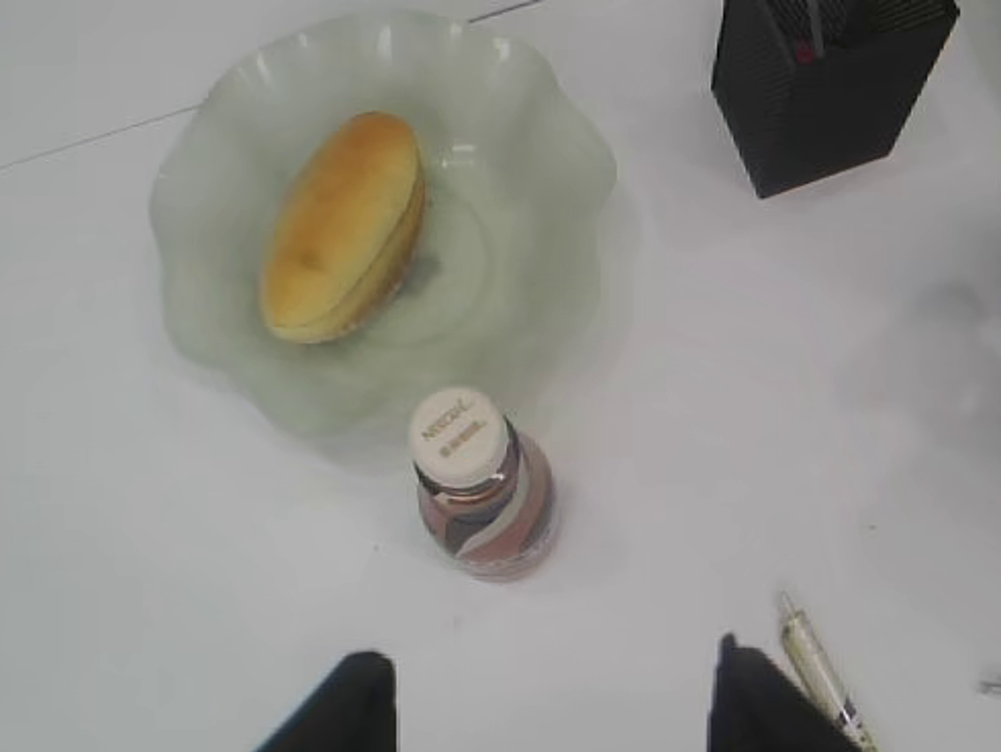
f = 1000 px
Operator: Which side of the image would the plate at pixel 501,285 move toward on its way to the bread, the left or the right?
Robot: left
Operator: Which horizontal direction does the pen holder at pixel 809,113 take toward the plate at pixel 501,285 in this image, right or left?
Robot: left
Operator: As seen in the frame, should the pen holder at pixel 809,113 be carried up or down to reach the plate at pixel 501,285?
Robot: down
